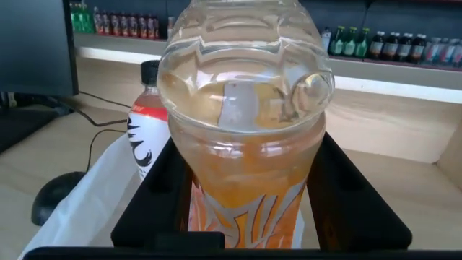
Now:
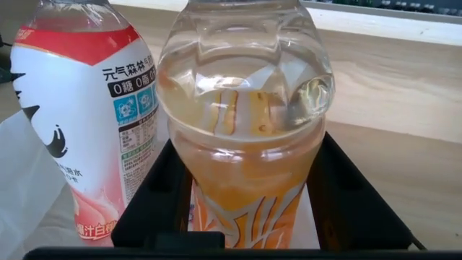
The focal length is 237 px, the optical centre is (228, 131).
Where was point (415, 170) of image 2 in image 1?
[378, 182]
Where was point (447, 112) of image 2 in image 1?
[405, 136]
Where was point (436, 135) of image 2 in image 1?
[400, 155]
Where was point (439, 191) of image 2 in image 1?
[393, 197]
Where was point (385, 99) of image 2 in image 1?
[356, 127]
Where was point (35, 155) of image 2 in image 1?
[123, 166]
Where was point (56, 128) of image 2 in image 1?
[149, 151]
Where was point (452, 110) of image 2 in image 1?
[409, 135]
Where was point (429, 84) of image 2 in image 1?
[388, 115]
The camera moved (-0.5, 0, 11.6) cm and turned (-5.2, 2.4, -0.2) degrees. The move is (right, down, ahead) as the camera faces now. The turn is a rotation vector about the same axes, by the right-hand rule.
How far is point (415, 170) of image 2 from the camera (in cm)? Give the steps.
Match in image 1: (378, 182)
Lens distortion: small
Corrected for the turn = (378, 182) rotated by (5.2, -2.4, 0.2) degrees = (362, 159)
Disparity in x = 362 - 415 = -53 px
Pixels from centre = 362 - 228 = 134 px
Depth = (focal length * move right - pixels from centre * move ahead) / disparity = (237 * (-0.5) - 134 * 11.6) / (-53) = (-118.5 - 1554.4) / (-53) = -1672.9 / (-53) = 31.6 cm
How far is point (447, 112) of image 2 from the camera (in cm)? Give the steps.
Match in image 1: (405, 136)
Lens distortion: small
Corrected for the turn = (405, 136) rotated by (5.2, -2.4, 0.2) degrees = (390, 115)
Disparity in x = 390 - 447 = -57 px
Pixels from centre = 390 - 228 = 162 px
Depth = (focal length * move right - pixels from centre * move ahead) / disparity = (237 * (-0.5) - 162 * 11.6) / (-57) = (-118.5 - 1879.2) / (-57) = -1997.7 / (-57) = 35.0 cm
